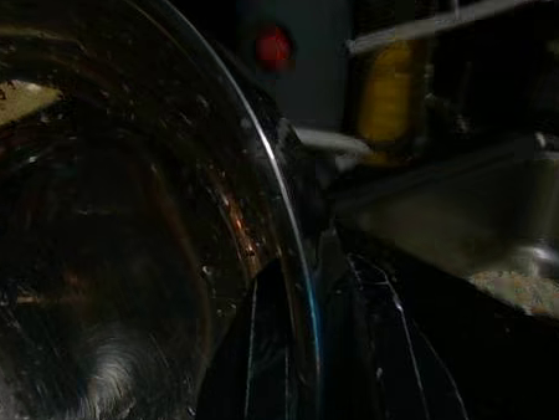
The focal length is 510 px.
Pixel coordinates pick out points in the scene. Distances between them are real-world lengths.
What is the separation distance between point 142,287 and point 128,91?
0.051 meters

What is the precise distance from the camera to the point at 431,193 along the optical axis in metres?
0.658

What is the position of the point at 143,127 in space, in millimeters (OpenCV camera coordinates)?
(-34, -21, 125)

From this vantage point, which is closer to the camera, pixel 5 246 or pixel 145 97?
pixel 145 97

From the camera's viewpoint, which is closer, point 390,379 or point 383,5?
point 390,379

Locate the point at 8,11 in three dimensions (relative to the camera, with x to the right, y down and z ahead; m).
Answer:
(-0.063, -0.046, 0.118)

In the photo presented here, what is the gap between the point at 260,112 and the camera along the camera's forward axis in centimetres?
7.5

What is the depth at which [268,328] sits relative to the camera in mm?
76

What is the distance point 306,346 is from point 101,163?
8.9 centimetres

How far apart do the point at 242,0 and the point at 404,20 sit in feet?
0.643

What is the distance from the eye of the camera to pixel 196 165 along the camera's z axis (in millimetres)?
118

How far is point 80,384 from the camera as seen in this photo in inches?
5.56

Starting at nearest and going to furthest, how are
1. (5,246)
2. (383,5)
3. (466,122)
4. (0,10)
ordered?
(0,10) < (5,246) < (383,5) < (466,122)

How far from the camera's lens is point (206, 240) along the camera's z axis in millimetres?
123

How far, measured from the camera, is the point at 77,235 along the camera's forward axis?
14.2 centimetres

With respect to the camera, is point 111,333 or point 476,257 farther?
point 476,257

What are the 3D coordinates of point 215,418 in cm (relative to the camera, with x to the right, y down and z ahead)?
(-0.9, 2.8, 6.7)

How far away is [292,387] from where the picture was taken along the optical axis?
2.73 inches

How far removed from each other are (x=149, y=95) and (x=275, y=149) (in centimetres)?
5.5

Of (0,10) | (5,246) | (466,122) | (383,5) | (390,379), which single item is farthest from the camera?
(466,122)

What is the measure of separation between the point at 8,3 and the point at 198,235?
0.068m

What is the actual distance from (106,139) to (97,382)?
67 mm

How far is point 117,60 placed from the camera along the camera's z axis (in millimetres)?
116
